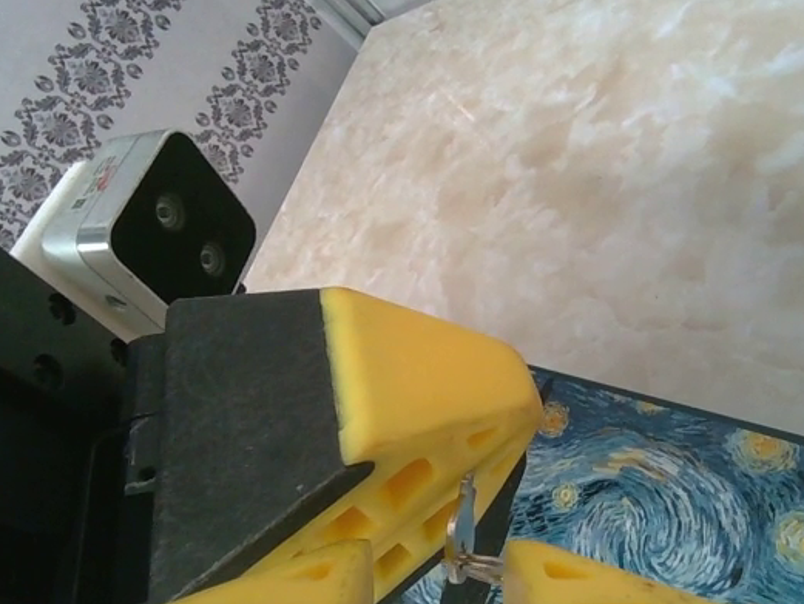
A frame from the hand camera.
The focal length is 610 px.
1. Please report the left/right offset of the tin box lid at <744, 504> from the gripper.
Right 3.2 in
2. Does the TCP fall short of the tin box lid at <744, 504> after 5 in along its heading?
No
